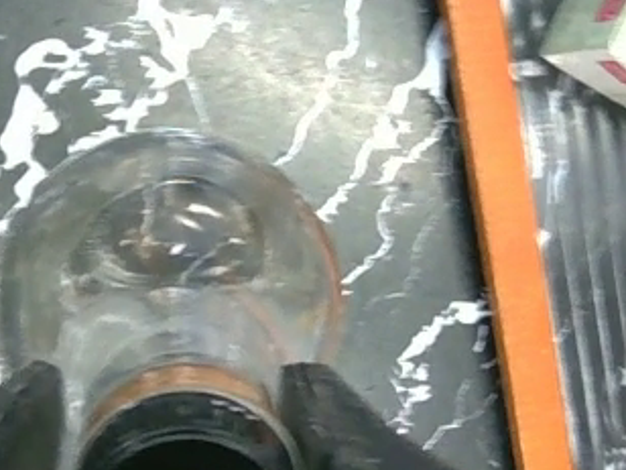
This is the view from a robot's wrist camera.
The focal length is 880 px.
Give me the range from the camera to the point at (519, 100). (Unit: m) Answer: approximately 0.362 m
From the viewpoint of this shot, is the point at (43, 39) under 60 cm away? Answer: yes
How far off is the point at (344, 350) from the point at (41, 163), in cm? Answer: approximately 14.4 cm
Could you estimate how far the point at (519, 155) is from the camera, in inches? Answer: approximately 13.6 in
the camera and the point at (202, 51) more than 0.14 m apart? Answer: yes
